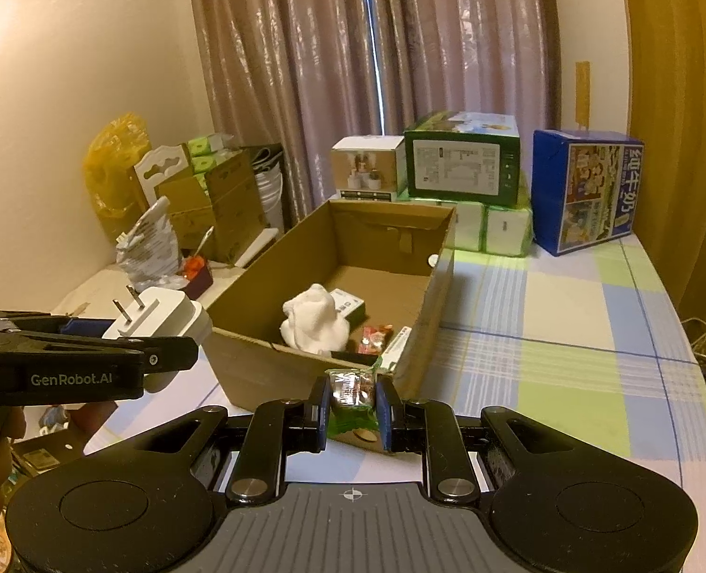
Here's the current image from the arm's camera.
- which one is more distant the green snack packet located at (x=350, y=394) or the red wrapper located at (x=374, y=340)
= red wrapper
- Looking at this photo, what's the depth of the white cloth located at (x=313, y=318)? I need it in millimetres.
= 416
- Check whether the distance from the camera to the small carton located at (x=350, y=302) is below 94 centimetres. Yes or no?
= yes
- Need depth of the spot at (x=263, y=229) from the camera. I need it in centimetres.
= 164.5
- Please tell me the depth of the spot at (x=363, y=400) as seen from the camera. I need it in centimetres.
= 12.0
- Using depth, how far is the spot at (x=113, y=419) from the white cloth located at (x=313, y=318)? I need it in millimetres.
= 319
